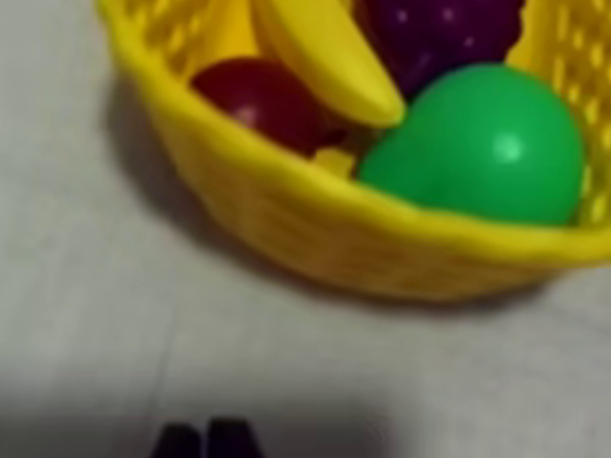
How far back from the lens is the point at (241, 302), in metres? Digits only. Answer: 0.282
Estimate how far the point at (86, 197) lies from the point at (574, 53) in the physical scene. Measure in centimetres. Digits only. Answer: 19.3
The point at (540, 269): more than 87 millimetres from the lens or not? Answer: yes
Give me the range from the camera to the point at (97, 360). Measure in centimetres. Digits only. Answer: 26.5
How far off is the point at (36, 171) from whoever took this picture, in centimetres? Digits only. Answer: 28.1
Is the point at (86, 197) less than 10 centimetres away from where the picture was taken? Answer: no
